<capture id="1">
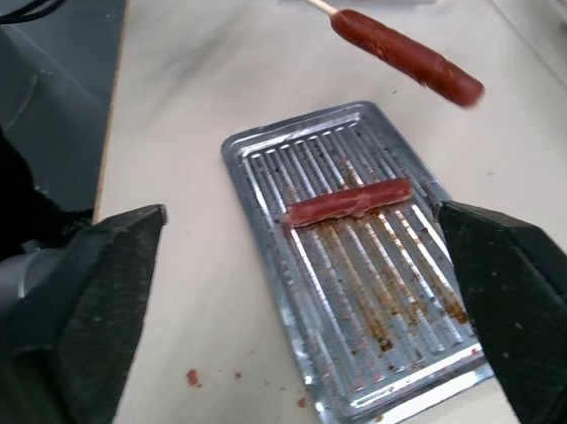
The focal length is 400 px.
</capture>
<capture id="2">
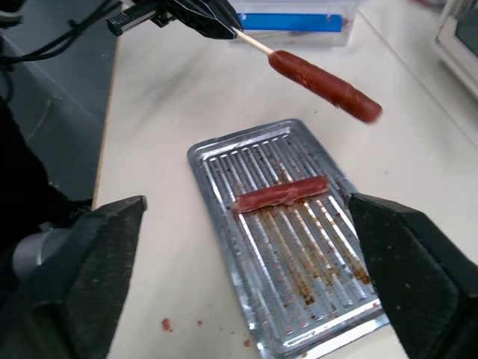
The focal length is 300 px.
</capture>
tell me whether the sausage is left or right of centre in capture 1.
Right.
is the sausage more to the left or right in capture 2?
Right.
